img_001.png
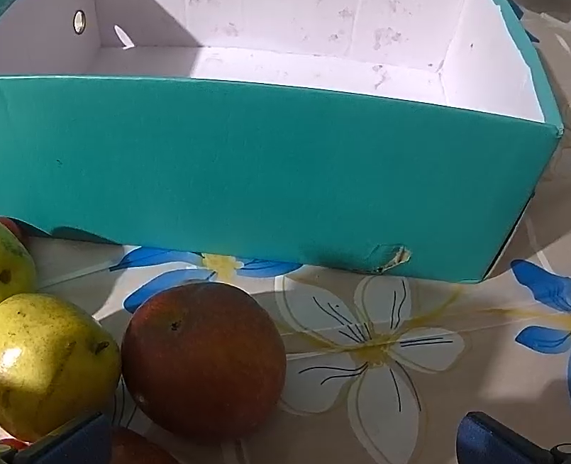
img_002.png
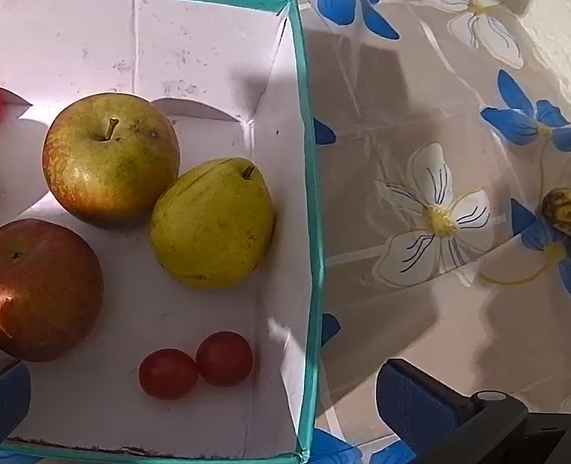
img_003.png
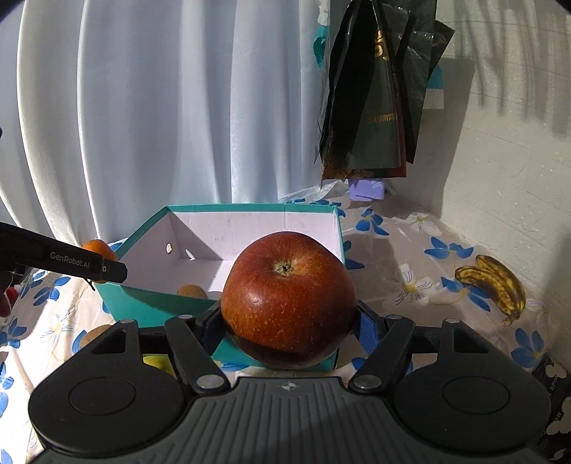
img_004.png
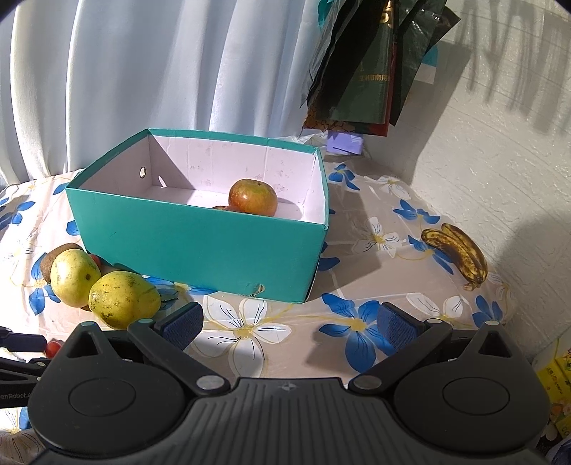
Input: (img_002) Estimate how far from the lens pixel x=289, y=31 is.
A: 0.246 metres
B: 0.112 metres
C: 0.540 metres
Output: A
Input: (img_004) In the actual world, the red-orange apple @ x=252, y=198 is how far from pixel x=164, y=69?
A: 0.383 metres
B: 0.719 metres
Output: A
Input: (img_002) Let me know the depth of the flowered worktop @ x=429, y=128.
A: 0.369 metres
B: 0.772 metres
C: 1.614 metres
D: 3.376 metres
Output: A
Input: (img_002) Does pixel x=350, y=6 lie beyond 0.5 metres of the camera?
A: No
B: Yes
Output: A
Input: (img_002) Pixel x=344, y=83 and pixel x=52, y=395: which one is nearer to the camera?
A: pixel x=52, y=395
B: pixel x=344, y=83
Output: A
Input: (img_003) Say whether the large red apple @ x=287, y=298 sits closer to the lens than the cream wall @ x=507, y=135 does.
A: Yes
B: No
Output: A
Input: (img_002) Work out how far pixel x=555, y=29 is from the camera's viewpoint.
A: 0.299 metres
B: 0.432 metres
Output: B
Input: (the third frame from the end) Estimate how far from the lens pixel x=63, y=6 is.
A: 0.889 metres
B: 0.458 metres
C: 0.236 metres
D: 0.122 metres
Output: C
